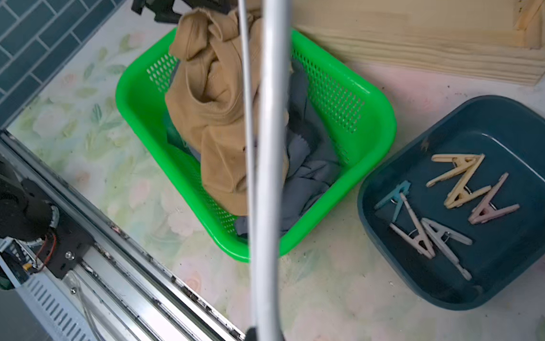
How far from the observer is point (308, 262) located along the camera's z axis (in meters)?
0.435

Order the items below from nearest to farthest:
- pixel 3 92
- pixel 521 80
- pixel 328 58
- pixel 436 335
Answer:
pixel 436 335, pixel 328 58, pixel 521 80, pixel 3 92

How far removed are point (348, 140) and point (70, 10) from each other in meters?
0.676

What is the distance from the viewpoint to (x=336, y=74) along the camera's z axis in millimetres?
438

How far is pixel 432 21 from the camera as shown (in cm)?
55.0

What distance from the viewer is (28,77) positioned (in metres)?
0.683

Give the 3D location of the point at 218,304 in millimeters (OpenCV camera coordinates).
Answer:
(-72, 166, 434)

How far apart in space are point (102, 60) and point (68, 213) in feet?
1.029

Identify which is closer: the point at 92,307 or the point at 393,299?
the point at 393,299

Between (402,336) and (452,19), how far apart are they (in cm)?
46.7

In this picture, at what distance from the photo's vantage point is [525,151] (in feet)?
1.417

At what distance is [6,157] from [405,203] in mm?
713

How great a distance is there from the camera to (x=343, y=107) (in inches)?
18.24

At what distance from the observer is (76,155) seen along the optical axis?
1.869 feet

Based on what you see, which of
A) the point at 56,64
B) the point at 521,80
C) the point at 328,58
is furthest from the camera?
the point at 56,64

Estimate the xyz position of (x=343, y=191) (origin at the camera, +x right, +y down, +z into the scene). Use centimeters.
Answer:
(7.9, 2.1, 36.6)

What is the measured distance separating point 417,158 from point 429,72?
16.4cm

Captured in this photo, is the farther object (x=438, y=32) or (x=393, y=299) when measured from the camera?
(x=438, y=32)

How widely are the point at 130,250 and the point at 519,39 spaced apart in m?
0.670

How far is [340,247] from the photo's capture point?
1.435ft

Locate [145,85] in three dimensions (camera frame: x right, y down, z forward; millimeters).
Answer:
(-208, -130, 514)

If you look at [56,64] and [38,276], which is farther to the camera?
[56,64]

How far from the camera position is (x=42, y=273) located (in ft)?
1.606
